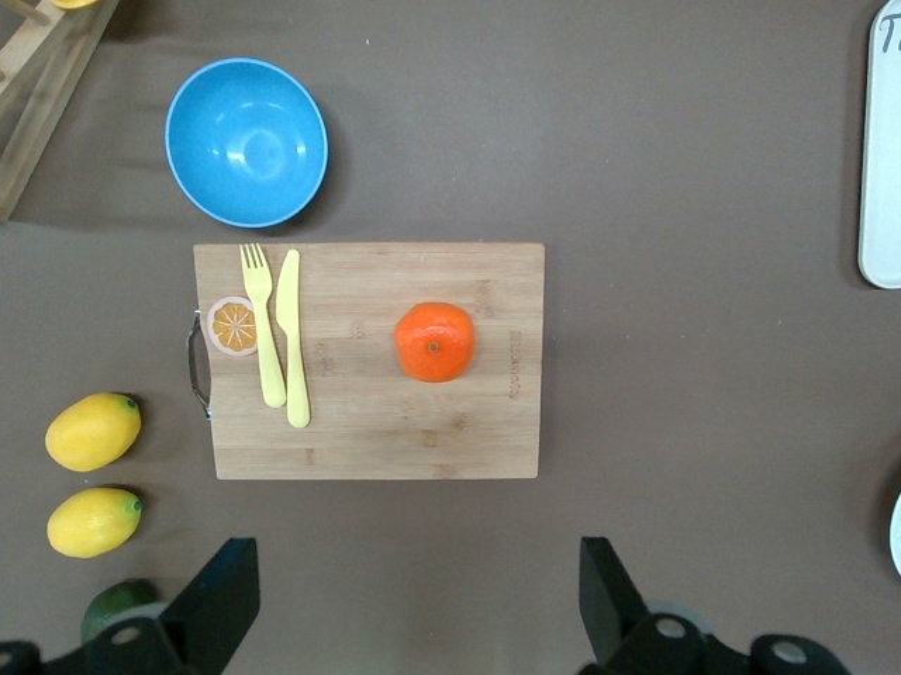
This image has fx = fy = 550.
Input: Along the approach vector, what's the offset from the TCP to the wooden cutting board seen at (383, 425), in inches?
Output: roughly 14.8 inches
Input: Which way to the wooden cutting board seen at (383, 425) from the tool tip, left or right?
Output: left
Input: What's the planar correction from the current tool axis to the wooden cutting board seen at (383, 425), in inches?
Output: left: 2.4 inches, down: 2.1 inches
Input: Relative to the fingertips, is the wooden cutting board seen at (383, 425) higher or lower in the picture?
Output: higher
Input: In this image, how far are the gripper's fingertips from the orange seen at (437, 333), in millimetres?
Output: roughly 312 millimetres
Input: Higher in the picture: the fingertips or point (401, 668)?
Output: the fingertips
